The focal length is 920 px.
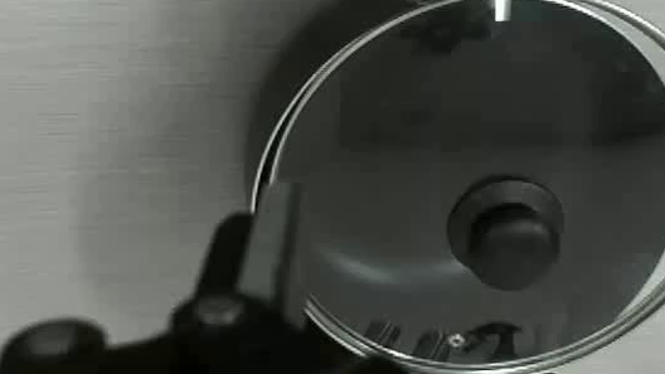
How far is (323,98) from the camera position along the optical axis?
0.470 meters

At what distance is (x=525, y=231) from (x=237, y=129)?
0.206m

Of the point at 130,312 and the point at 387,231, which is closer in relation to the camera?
the point at 387,231

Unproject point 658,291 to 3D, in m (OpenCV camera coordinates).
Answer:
(0.194, 0.062, 0.545)

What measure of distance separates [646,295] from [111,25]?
35.5cm

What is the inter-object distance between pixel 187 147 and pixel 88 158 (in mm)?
59

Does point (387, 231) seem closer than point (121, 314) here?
Yes

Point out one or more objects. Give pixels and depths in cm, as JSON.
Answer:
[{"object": "knob", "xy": [514, 249], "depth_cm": 46.4}]

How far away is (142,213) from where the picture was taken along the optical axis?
600 millimetres

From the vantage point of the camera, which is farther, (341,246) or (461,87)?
(341,246)

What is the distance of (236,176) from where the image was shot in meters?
0.596

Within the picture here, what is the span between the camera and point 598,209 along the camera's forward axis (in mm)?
510

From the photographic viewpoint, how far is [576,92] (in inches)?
18.56

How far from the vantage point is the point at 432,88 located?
0.467 metres

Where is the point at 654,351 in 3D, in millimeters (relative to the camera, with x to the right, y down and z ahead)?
(249, 127, 712)

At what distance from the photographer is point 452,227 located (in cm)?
49.3

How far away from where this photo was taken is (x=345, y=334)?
21.67 inches

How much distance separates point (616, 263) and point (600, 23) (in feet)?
0.506
